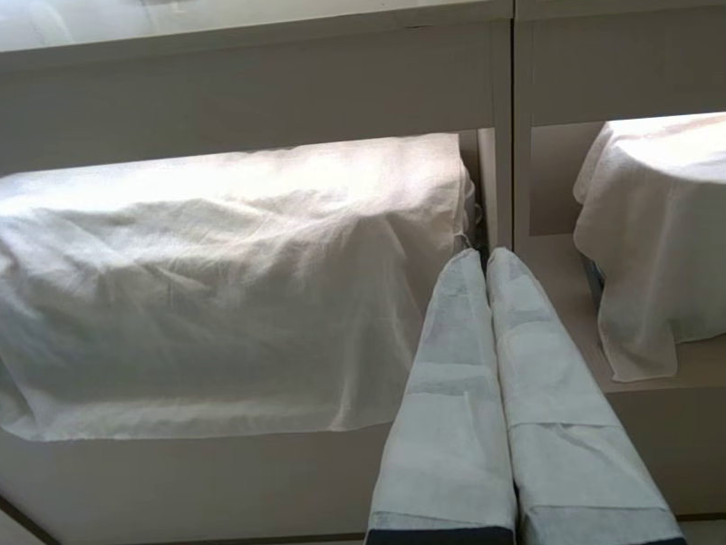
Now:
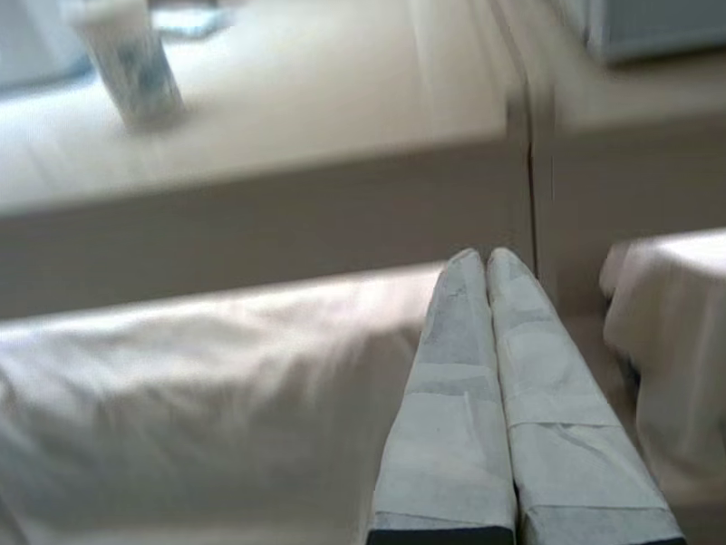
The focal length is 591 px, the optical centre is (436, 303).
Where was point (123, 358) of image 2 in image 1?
[123, 237]
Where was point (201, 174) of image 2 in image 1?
[217, 26]
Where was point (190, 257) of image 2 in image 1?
[202, 110]
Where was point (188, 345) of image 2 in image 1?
[185, 227]
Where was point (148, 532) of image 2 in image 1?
[143, 402]
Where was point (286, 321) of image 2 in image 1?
[279, 209]
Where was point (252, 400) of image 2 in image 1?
[246, 279]
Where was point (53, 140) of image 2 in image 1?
[70, 1]
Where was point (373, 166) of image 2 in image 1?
[373, 27]
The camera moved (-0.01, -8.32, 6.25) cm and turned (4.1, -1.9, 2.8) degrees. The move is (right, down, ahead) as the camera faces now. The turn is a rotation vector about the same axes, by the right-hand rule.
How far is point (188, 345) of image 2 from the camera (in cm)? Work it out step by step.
Match in image 1: (185, 227)
Lens distortion: small
With the camera's turn undone = (185, 227) rotated by (-4.1, 1.9, -2.8) degrees = (207, 282)
Parallax in y = 282 - 345 = -63 px
Pixels from centre = 282 - 303 = -21 px
Depth = (focal length * move down - pixels from centre * move ahead) / parallax = (591 * (-8.32) - (-21) * 6.25) / (-63) = (-4917.12 - (-131.25)) / (-63) = -4785.87 / (-63) = 76.0 cm
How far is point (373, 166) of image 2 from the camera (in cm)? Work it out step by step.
Match in image 1: (373, 27)
Lens distortion: small
With the camera's turn undone = (373, 27) rotated by (-4.1, 1.9, -2.8) degrees = (382, 80)
Parallax in y = 80 - 166 = -86 px
Pixels from centre = 80 - 303 = -223 px
Depth = (focal length * move down - pixels from centre * move ahead) / parallax = (591 * (-8.32) - (-223) * 6.25) / (-86) = (-4917.12 - (-1393.75)) / (-86) = -3523.37 / (-86) = 41.0 cm
